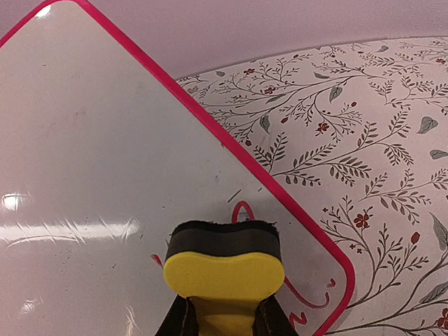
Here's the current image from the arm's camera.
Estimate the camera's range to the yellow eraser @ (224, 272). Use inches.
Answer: about 2.8 inches
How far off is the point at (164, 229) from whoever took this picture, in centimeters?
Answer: about 11.3 centimeters
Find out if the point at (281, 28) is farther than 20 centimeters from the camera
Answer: yep
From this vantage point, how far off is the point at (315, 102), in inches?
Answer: about 10.9 inches
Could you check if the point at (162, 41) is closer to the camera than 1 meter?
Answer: yep
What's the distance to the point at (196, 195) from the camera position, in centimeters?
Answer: about 11.6 centimeters
